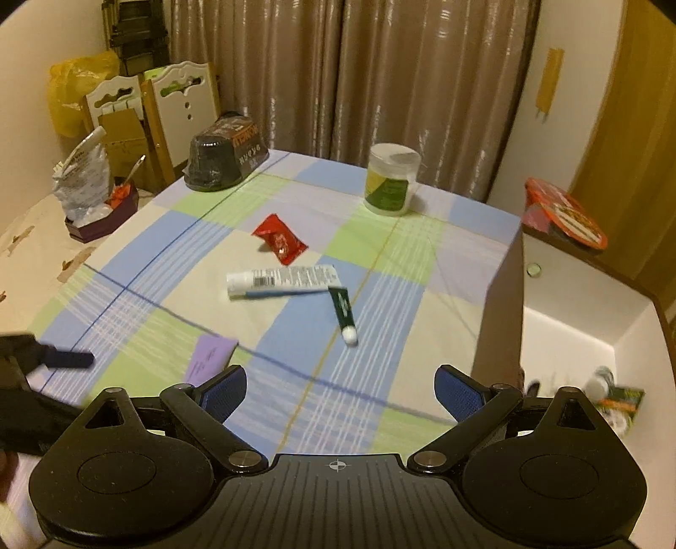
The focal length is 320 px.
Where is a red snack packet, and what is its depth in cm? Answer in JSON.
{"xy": [273, 231], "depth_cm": 40.4}
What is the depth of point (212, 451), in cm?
5.6
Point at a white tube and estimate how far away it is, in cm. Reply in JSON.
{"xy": [317, 277], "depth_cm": 38.5}
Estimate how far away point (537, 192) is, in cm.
44.0
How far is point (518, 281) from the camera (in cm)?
25.9
